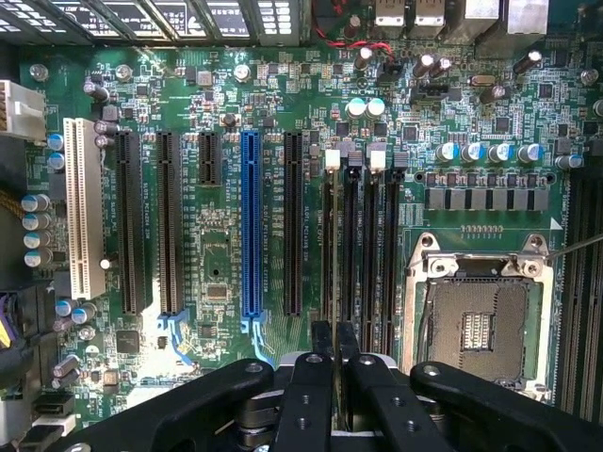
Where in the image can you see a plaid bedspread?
Not in the image.
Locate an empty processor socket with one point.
480,325
